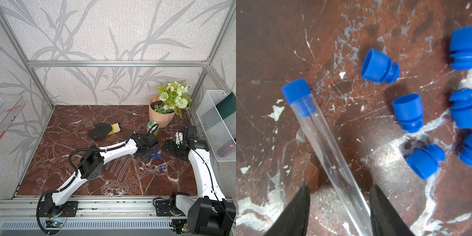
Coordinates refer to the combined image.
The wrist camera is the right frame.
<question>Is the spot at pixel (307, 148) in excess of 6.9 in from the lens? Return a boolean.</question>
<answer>false</answer>
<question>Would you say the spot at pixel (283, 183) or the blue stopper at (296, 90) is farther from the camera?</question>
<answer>the spot at pixel (283, 183)</answer>
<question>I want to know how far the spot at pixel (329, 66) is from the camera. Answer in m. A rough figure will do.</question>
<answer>0.09 m</answer>
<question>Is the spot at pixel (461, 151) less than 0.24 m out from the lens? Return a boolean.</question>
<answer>true</answer>
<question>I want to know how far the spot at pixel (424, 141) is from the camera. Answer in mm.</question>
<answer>99 mm</answer>
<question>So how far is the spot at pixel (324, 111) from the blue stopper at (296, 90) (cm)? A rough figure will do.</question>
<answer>2 cm</answer>
